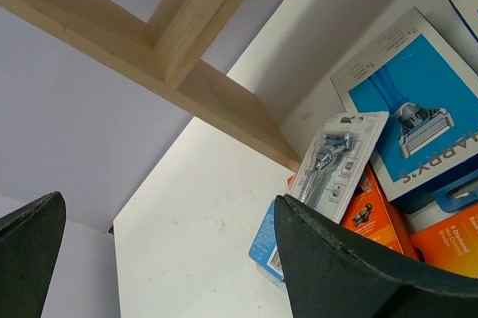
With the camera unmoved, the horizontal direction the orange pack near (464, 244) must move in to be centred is left.
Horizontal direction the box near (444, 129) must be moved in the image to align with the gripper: left.
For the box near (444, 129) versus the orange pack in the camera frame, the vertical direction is up.
